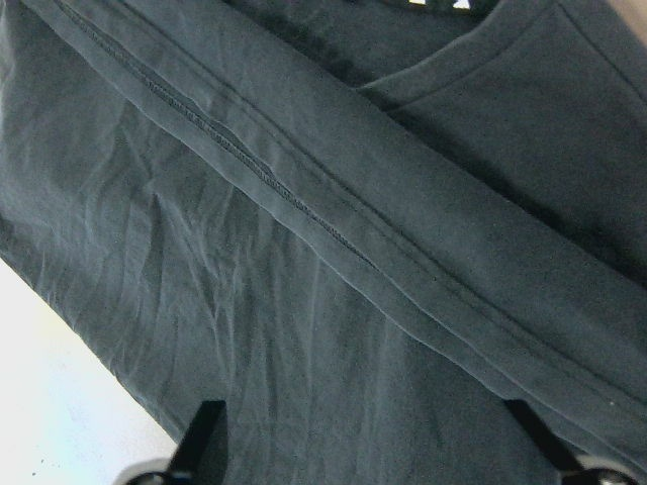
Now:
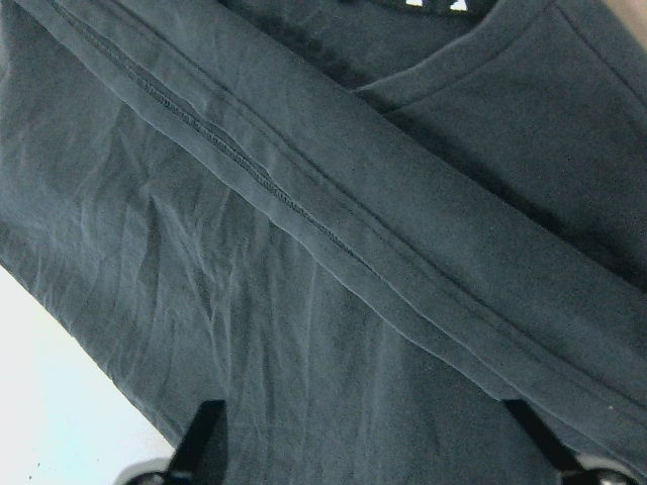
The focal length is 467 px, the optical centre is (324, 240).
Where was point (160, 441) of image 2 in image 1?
[163, 437]
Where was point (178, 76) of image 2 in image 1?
[182, 74]
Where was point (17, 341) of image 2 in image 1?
[21, 337]
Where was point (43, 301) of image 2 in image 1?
[47, 298]
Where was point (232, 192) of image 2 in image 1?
[235, 189]
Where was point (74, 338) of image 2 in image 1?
[77, 335]
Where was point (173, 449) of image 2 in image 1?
[175, 446]
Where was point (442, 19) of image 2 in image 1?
[445, 17]
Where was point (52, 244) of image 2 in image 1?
[55, 241]
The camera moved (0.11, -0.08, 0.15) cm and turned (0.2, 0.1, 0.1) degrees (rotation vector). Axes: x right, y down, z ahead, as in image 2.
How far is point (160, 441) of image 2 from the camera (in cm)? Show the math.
In image 1: (163, 437)
Lens distortion: small
With the camera's turn undone = (163, 437) rotated by (-0.2, -0.1, -0.1) degrees = (162, 439)
Disparity in x = 162 - 160 = 2 px, too small to triangulate
Depth ≈ 35.2 cm
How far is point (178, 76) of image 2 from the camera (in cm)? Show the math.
In image 1: (182, 74)
Lens distortion: small
With the camera's turn undone = (182, 74) rotated by (-0.2, -0.1, -0.1) degrees = (181, 76)
Disparity in x = 181 - 178 = 3 px, too small to triangulate
Depth ≈ 27.4 cm
